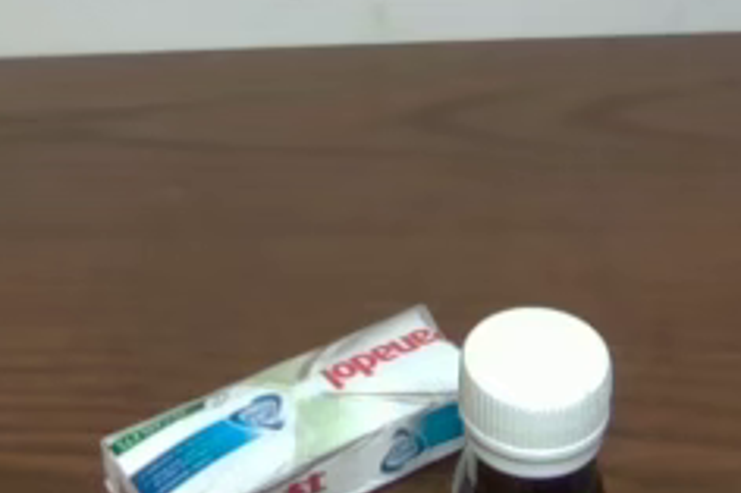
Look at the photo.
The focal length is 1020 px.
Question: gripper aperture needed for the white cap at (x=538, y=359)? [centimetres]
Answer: 2.8cm

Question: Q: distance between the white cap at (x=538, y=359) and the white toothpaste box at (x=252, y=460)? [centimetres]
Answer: 12.0cm

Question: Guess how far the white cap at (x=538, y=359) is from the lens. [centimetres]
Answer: 19.7cm

